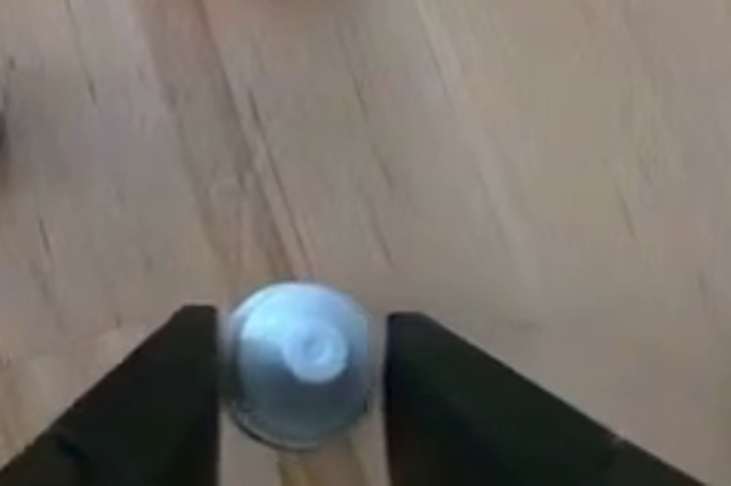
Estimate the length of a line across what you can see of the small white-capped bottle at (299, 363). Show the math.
Physical size: about 1.8 cm
Edge pixels: (299, 282), (299, 450)
Size in the image = 450 - 282 = 168 px
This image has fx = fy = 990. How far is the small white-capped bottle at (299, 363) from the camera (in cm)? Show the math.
Distance from the camera = focal length * physical size / size in the image = 990 * 1.8 / 168 = 10.6 cm
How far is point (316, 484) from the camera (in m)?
0.133
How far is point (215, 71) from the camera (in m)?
0.148
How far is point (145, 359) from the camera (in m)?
0.090
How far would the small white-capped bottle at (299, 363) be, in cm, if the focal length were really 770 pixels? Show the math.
Distance from the camera = focal length * physical size / size in the image = 770 * 1.8 / 168 = 8.2 cm
